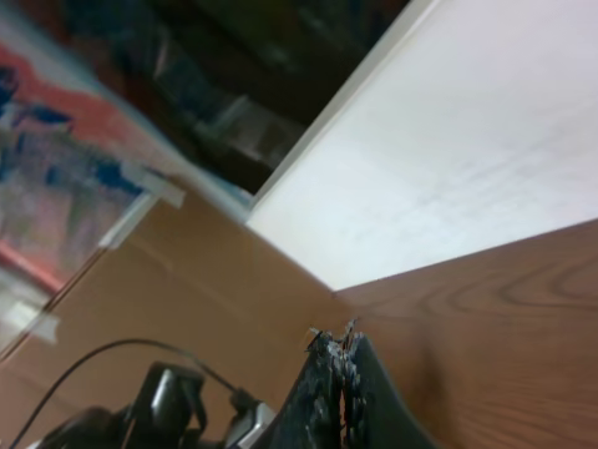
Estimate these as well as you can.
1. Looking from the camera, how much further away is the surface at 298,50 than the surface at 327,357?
137.4 cm
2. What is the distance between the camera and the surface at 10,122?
112.1 cm
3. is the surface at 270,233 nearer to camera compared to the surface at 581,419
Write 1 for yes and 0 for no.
0
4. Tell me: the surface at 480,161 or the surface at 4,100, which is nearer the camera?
The surface at 480,161
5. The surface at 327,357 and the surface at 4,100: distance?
136.0 cm
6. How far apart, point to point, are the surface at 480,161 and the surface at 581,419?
33.9 cm
